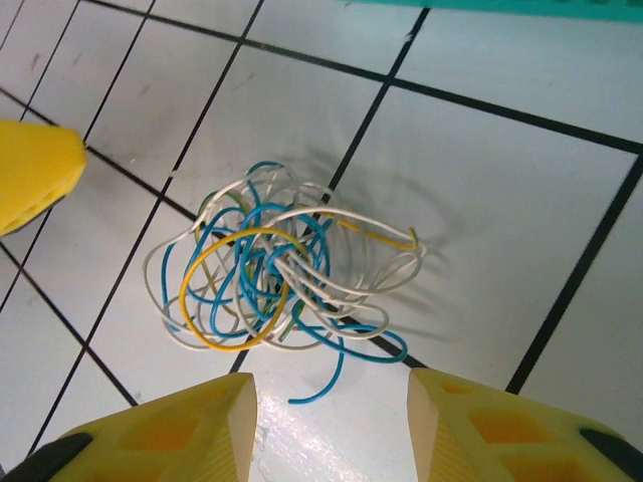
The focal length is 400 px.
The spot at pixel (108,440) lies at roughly six centimetres from the camera.
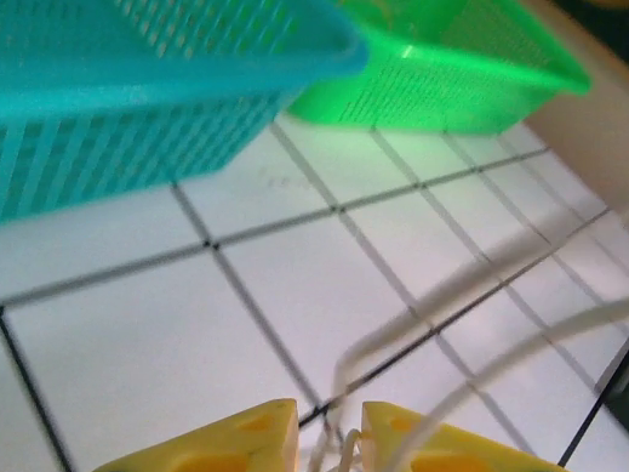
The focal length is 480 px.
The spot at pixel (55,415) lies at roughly seventeen centimetres from the camera.
